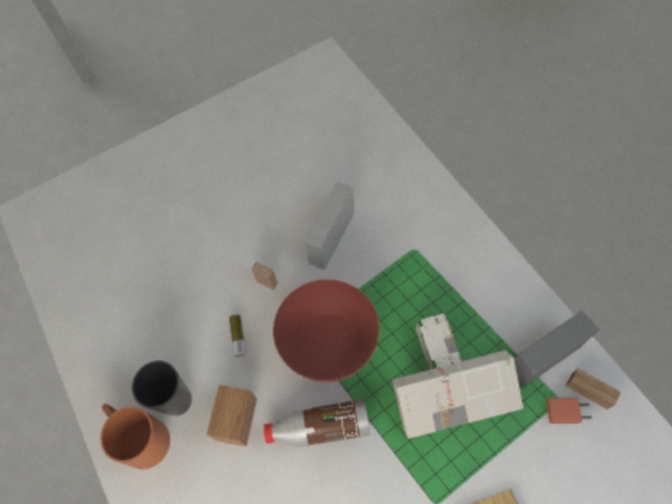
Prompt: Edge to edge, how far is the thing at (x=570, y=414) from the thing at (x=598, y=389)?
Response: ~0.9 centimetres.

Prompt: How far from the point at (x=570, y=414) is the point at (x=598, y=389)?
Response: ~5.7 centimetres.

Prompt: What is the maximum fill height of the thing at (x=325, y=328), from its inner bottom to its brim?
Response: ~7.2 centimetres.

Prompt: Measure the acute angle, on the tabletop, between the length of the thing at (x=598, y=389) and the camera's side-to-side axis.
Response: ~33 deg.

